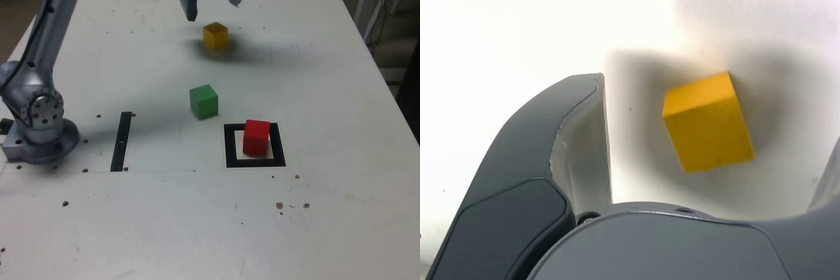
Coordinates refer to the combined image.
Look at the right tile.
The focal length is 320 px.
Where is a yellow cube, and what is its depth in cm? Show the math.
Pixel: (706, 121)
Edge pixels: (692, 82), (718, 167)
Apparent size = sqrt((718 - 692)^2 + (167 - 82)^2) = 89 px
True size ≈ 5.3 cm
Distance from the camera = focal length * true size / apparent size = 320 * 5.3 / 89 = 19.1 cm
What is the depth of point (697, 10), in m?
0.19
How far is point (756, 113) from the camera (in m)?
0.20
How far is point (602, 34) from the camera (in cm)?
20.6
